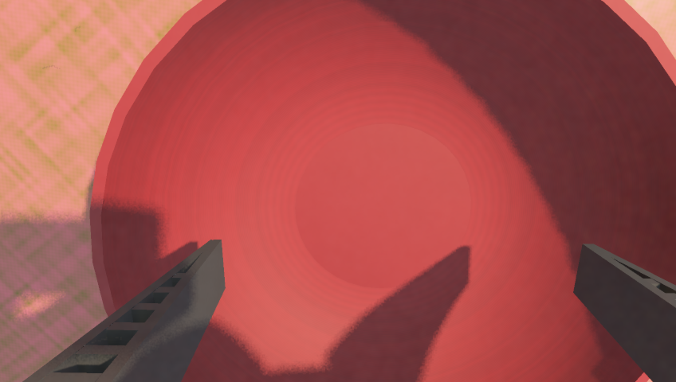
Vertically, in the gripper's view, how far is the bowl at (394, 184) from the jaws' center line, in centimetres? Use signs: + is down.
=> -1.3
Per the end effector's camera, does it need to go up or down to point at the surface at (265, 9)?
=> up
Does the end effector need a leftward or rightward shift to align with the surface at (146, 270)?
=> left
How much left-right adjustment before the fingers are lined up with the surface at (265, 9), in centimetres? Count right as positive.
=> -3.7
